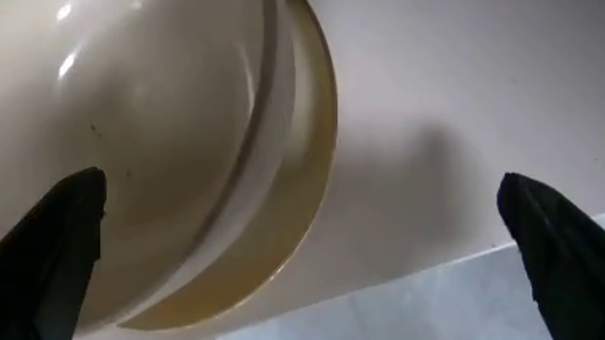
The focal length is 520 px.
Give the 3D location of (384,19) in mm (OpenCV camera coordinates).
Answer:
(28, -52, 186)

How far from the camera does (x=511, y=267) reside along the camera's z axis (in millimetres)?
570

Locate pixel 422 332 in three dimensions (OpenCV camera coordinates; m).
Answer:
(0.135, 0.185, 0.586)

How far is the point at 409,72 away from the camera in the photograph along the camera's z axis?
18.0cm

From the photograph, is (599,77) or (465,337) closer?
(599,77)

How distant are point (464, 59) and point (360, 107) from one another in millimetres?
36

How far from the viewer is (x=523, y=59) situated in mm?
168

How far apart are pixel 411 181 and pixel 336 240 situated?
0.03 meters

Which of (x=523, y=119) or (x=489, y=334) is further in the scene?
(x=489, y=334)

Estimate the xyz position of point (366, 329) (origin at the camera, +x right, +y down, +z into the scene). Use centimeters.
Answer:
(7.5, 18.7, 60.2)

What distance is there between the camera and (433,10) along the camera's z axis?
18.0 cm

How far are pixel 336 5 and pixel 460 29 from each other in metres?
0.04

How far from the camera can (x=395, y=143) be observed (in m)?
0.18

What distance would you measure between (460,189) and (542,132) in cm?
2.9

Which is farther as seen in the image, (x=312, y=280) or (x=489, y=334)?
(x=489, y=334)

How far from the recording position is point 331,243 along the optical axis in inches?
7.23

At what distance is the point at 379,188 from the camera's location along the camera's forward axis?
0.18 meters

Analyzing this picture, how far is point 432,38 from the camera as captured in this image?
179mm

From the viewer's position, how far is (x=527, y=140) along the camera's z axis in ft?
0.54

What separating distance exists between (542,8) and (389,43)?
0.05 metres

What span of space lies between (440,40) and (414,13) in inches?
0.53
